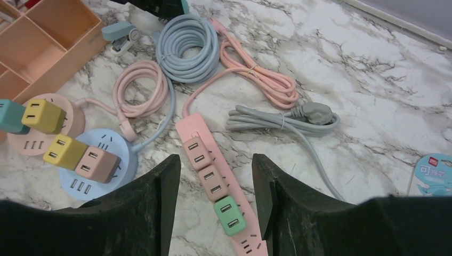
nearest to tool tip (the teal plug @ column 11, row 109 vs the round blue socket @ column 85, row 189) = The round blue socket
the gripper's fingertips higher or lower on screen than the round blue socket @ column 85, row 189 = Higher
